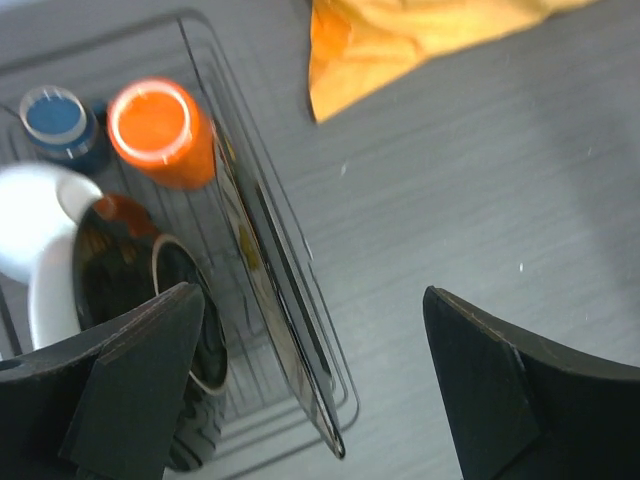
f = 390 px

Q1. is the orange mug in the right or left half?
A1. left

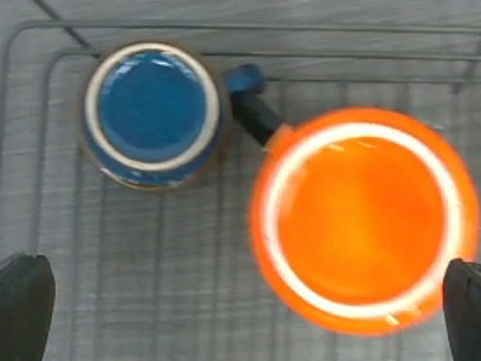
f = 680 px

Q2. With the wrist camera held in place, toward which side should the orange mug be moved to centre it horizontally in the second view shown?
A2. left

